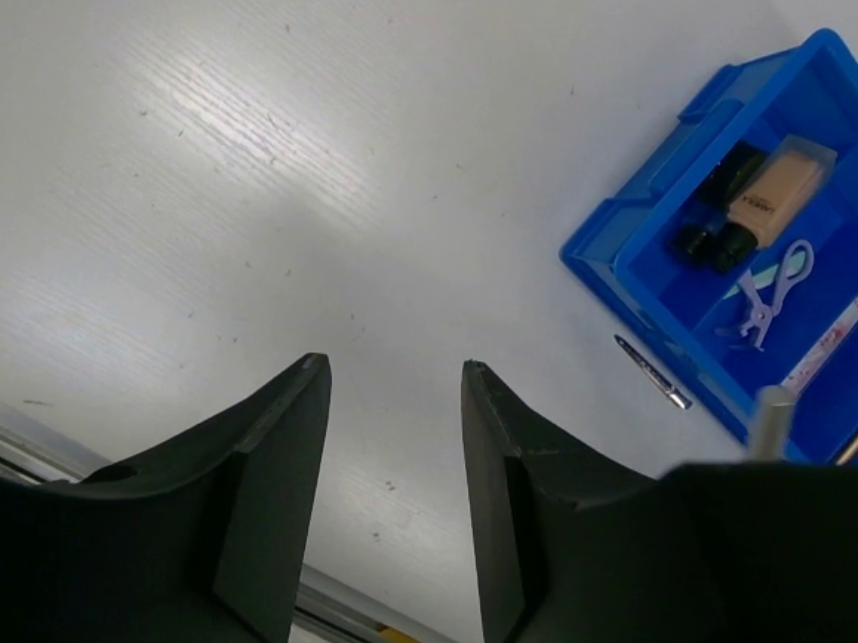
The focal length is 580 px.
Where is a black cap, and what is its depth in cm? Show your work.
Location: (735, 240)
Opposite edges: (712, 265), (747, 230)
Span in pixels = sqrt((747 - 712)^2 + (265 - 230)^2) = 49 px
True span: about 3.0 cm
Depth = focal length * true span / span in pixels = 580 * 3.0 / 49 = 35.5 cm
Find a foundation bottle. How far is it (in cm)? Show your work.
Location: (789, 180)
Opposite edges: (714, 268), (817, 145)
Span in pixels = sqrt((817 - 714)^2 + (268 - 145)^2) = 160 px
True span: about 9.9 cm
Depth = focal length * true span / span in pixels = 580 * 9.9 / 160 = 35.9 cm
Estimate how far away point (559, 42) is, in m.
0.392
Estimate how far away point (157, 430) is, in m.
0.387
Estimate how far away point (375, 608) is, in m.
0.446
